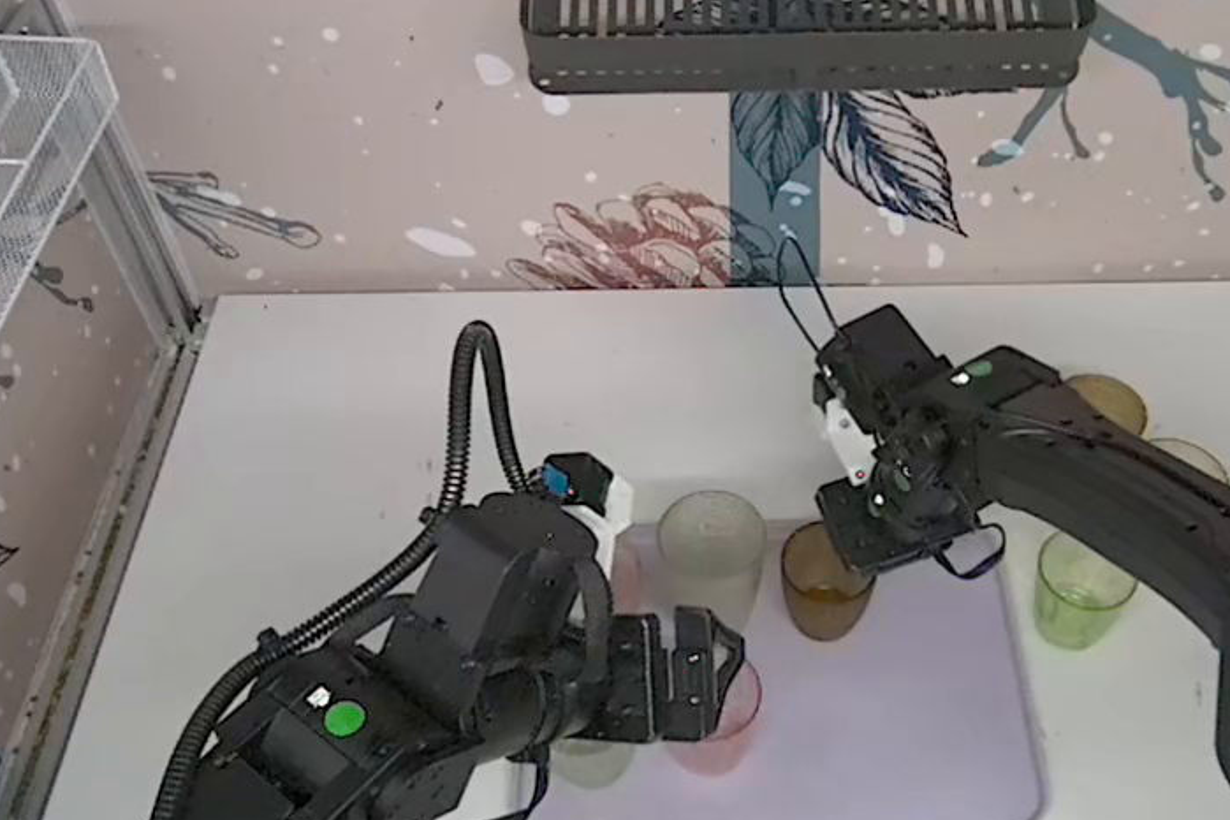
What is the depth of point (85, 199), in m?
1.13
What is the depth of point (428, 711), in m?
0.55
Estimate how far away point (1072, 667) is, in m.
0.97
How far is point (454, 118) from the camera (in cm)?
112.4
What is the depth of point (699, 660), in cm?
64.8
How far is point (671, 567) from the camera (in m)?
0.94
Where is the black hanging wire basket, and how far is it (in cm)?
(611, 6), 94.7 cm
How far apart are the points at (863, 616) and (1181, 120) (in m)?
0.54
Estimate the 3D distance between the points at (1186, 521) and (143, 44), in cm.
90.9
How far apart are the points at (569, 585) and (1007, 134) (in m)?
0.74
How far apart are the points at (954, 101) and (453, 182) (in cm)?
45.5
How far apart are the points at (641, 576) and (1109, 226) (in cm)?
58.6
